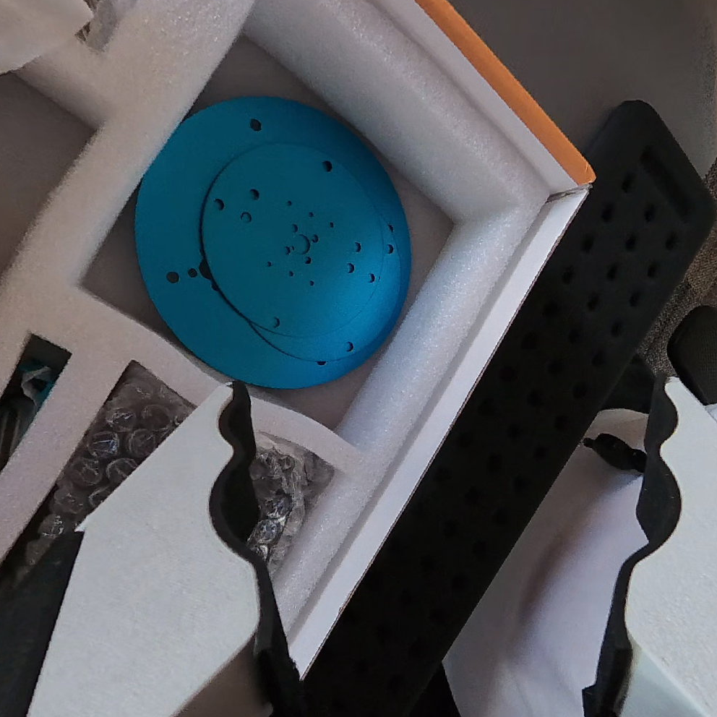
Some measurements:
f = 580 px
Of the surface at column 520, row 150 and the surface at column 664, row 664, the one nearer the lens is the surface at column 664, row 664.
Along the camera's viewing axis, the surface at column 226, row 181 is 0.258m out.
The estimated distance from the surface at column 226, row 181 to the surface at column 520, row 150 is 0.119m.
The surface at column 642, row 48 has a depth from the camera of 0.338m.
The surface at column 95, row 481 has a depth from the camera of 0.204m.
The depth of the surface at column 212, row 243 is 0.257m.
